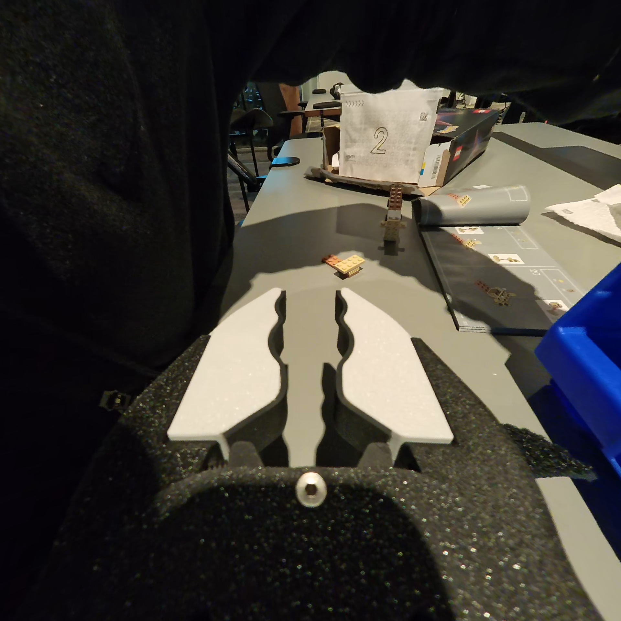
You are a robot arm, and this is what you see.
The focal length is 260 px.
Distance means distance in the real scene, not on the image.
> Tell me the distance between point (x=18, y=293) and point (x=382, y=102).
52.6 cm
> How far away does point (x=18, y=293) sit from the point where this was shot?
10.2 cm
> Tell me the depth offset from point (x=68, y=427) to point (x=399, y=128).
30.5 cm
